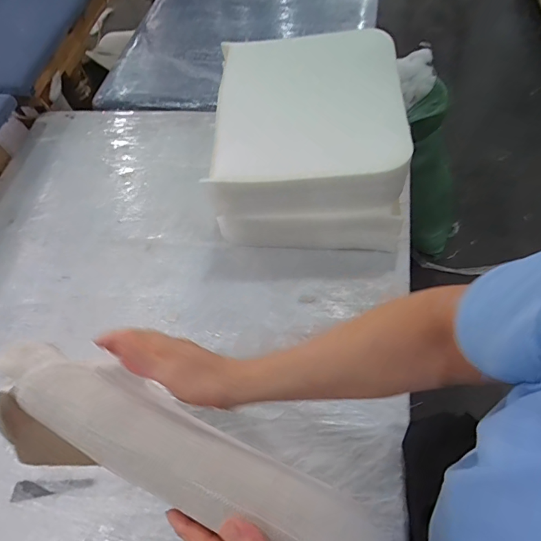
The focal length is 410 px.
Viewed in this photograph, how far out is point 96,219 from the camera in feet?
3.702

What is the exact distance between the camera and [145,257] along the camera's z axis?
3.351 ft

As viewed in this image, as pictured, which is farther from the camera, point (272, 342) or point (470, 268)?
point (470, 268)

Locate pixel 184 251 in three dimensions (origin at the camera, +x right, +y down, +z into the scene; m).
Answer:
(-0.215, -0.048, 1.018)

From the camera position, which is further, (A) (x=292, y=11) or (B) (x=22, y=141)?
(A) (x=292, y=11)

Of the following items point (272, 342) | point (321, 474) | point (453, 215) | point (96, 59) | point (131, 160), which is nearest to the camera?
point (321, 474)

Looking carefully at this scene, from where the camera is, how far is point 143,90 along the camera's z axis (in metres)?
1.351

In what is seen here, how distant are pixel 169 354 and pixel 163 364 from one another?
0.012 metres

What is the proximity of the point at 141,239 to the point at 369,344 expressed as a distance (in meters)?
0.787

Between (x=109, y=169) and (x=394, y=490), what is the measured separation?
1.100 meters

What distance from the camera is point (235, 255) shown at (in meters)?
0.965

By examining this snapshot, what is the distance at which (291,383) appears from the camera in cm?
41.6

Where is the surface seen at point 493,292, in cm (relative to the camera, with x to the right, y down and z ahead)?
(19.5, 1.9, 35.5)

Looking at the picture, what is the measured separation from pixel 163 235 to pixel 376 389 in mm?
768

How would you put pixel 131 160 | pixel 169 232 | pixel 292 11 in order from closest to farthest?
1. pixel 169 232
2. pixel 131 160
3. pixel 292 11

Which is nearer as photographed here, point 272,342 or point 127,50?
point 272,342

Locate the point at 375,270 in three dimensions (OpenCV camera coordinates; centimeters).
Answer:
(24.6, 0.1, 95.2)

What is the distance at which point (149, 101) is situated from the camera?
132.8 centimetres

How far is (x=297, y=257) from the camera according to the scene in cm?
95.2

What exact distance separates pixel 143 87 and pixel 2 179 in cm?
53.0

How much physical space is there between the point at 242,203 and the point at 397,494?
24.11 inches

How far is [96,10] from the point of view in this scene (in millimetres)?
1616

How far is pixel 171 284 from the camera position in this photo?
3.120 feet
